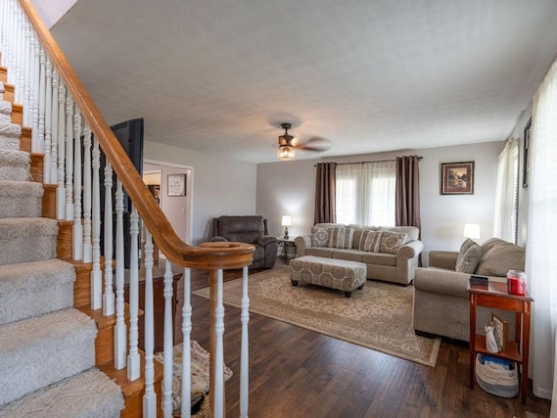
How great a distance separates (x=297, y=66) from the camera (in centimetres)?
226

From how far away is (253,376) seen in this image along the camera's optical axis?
79.5 inches

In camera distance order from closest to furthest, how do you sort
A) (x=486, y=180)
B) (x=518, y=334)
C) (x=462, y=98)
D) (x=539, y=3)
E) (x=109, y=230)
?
(x=109, y=230), (x=539, y=3), (x=518, y=334), (x=462, y=98), (x=486, y=180)

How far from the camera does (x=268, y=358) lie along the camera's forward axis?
225 cm

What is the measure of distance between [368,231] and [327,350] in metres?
3.27

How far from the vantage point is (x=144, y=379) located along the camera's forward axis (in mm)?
1090

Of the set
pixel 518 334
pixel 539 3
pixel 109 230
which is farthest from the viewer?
pixel 518 334

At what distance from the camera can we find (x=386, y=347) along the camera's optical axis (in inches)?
95.5

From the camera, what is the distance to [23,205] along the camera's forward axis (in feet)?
5.15

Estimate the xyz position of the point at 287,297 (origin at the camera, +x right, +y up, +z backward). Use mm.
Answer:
(123, -1171, -3703)

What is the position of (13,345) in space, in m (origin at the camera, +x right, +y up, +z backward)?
(-0.92, -0.47, -0.99)

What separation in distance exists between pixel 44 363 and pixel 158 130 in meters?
3.87

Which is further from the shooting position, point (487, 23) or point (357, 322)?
point (357, 322)

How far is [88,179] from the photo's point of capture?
1.35 metres

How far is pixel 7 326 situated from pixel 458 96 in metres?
3.72

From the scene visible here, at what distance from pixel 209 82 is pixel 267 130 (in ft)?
5.42

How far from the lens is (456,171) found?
4.92m

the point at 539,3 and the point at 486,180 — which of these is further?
the point at 486,180

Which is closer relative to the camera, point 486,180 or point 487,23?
point 487,23

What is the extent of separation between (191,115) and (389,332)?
3.35m

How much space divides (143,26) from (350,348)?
2.90m

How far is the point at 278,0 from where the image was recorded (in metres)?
1.56

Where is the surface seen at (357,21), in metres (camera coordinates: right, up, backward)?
(0.49, 1.15, -1.69)
